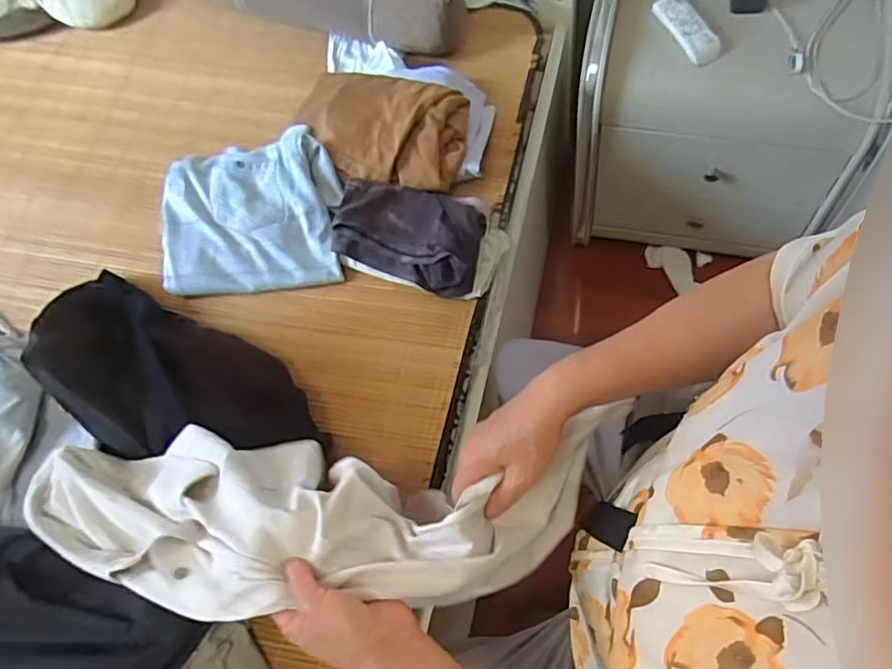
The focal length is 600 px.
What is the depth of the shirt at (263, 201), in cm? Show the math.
Edges: (160, 201), (341, 201)
Real size ≈ 25.4 cm
Size in pixels = 341 - 160 = 181 px
Distance from the camera = focal length * real size / size in pixels = 600 * 25.4 / 181 = 84.2 cm
